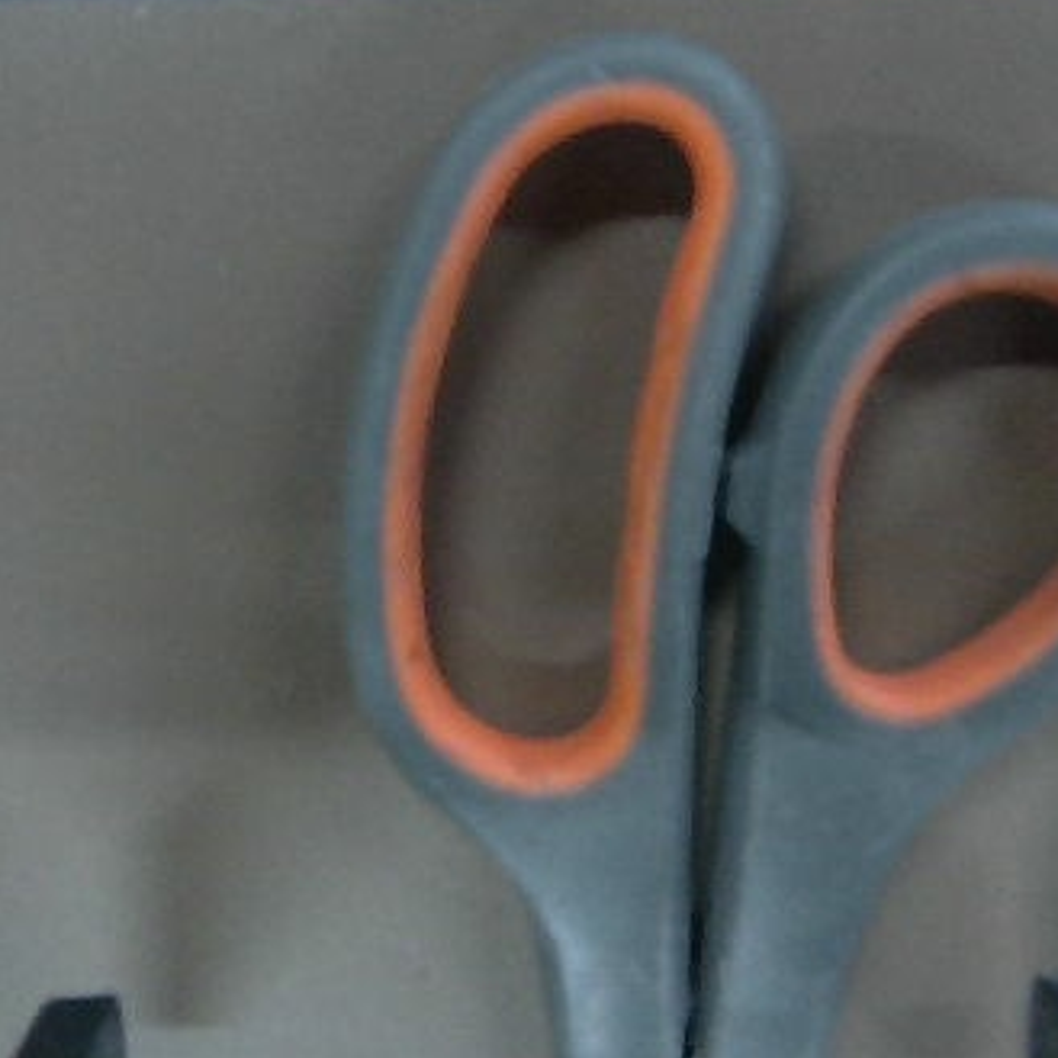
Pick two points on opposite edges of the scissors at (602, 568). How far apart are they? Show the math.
Real size ≈ 6.6 cm
Edge pixels: (357, 413), (952, 790)
Size in pixels = √((952 − 357)² + (790 − 413)²) = 704 px
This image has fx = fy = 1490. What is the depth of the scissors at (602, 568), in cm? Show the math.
Distance from the camera = focal length × real size / size in pixels = 1490 × 6.6 / 704 = 14.0 cm
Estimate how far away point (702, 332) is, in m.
0.14
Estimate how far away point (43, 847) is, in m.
0.15
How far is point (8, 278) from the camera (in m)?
0.14
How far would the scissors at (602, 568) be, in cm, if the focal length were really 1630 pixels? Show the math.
Distance from the camera = focal length × real size / size in pixels = 1630 × 6.6 / 704 = 15.3 cm
